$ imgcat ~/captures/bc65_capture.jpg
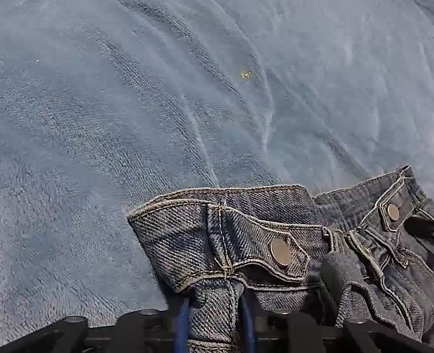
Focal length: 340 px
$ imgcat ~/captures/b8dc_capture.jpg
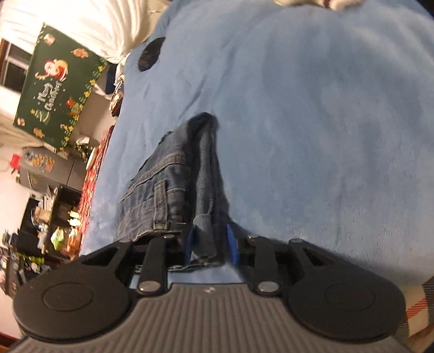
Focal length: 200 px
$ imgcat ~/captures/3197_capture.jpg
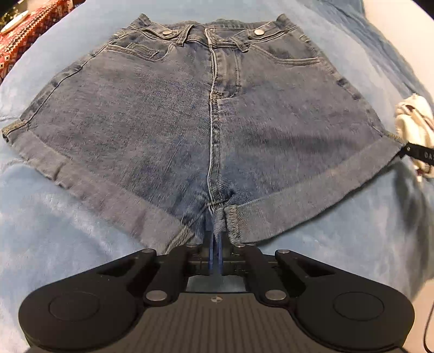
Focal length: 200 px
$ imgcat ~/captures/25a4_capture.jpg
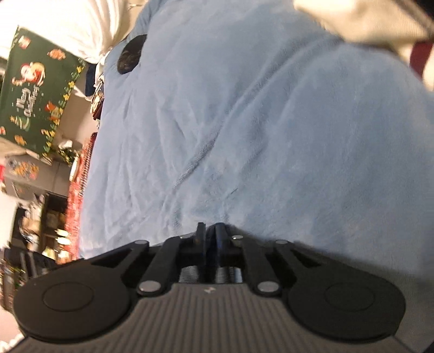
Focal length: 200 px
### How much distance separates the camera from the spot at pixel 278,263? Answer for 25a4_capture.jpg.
Approx. 8.0cm

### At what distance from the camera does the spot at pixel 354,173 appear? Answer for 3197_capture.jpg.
Approx. 18.1cm

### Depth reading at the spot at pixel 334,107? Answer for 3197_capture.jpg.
Approx. 20.7cm

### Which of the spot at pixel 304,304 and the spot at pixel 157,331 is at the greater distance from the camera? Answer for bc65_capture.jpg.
The spot at pixel 304,304

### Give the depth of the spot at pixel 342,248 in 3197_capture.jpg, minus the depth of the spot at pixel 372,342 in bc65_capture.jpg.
9.7cm

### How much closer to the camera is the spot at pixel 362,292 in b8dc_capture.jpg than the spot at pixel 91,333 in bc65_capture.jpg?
3.8cm

